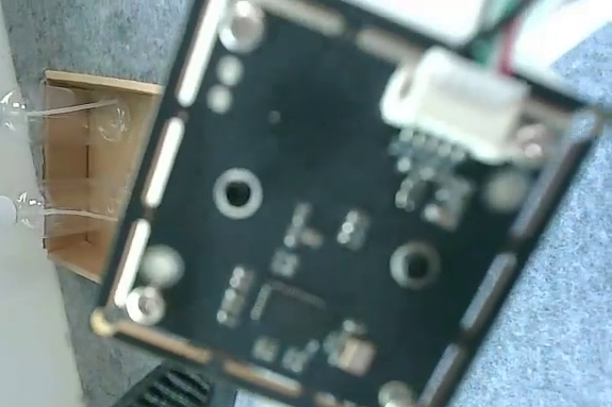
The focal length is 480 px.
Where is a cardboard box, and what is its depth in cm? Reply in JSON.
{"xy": [109, 162], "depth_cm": 38.8}
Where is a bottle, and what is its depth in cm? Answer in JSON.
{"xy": [56, 119], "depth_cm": 39.5}
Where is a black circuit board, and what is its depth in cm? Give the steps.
Position in the image: (291, 305)
Endpoints: (149, 140), (515, 279)
Apparent span = sqrt((515 - 149)^2 + (279 - 140)^2) = 392 px
Actual span: about 5.9 cm
Depth = focal length * actual span / apparent span = 480 * 5.9 / 392 = 7.2 cm
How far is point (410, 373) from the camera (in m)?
0.080
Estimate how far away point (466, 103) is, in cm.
6.4
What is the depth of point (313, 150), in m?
0.071
